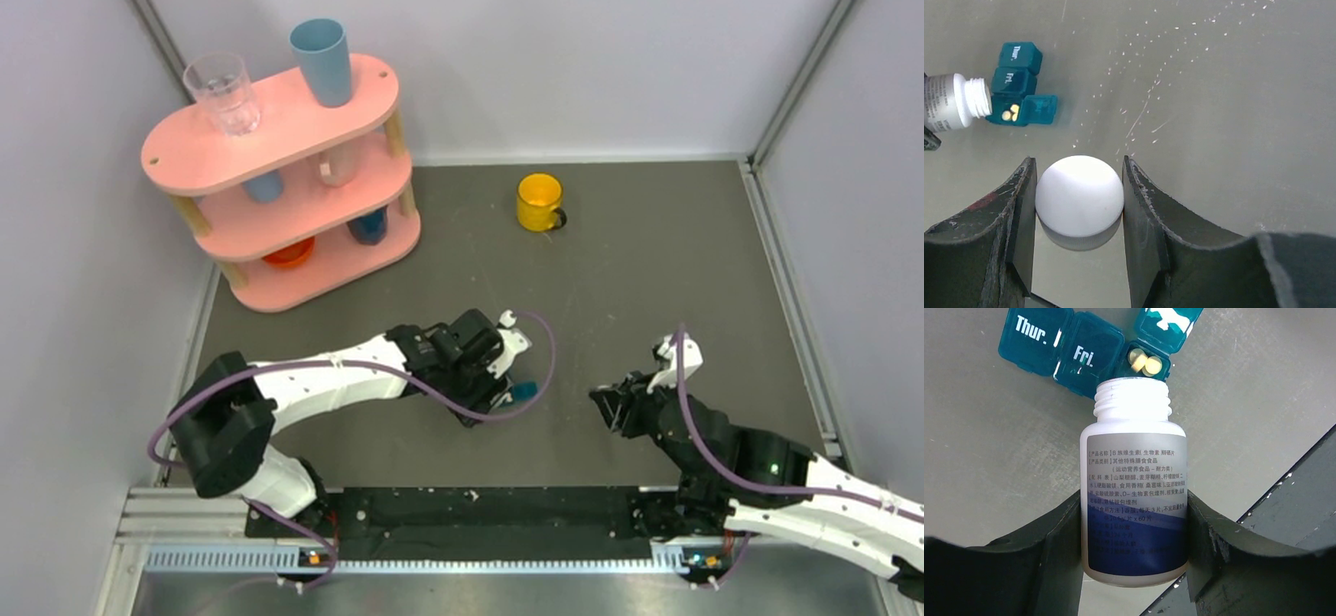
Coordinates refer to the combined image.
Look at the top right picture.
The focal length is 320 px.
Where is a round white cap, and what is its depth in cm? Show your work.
Position in the image: (1079, 195)
Edges: (1079, 155), (1079, 250)
Apparent span = 250 - 155 = 95 px
Physical span ≈ 4.1 cm
Distance from the camera = focal length × physical span / apparent span = 320 × 4.1 / 95 = 13.8 cm
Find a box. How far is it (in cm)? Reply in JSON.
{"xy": [1014, 79], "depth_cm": 32.0}
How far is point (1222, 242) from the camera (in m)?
0.063
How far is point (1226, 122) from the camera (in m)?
0.265
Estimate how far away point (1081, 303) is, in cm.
26.1
